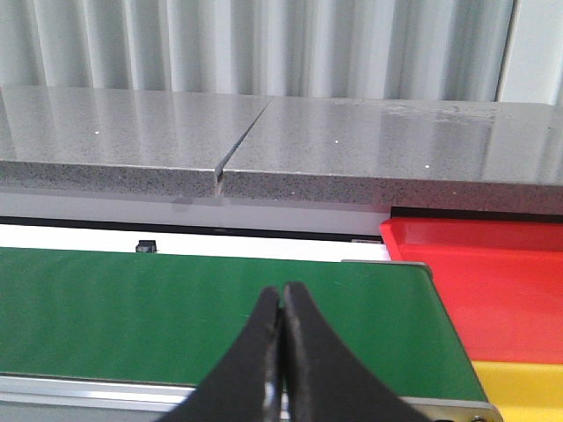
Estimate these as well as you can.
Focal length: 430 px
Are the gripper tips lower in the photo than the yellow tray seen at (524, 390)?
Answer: no
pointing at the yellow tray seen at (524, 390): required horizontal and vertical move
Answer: 179 millimeters to the right and 176 millimeters down
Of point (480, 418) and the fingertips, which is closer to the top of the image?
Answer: the fingertips
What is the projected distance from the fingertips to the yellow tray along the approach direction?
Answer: 158 millimeters
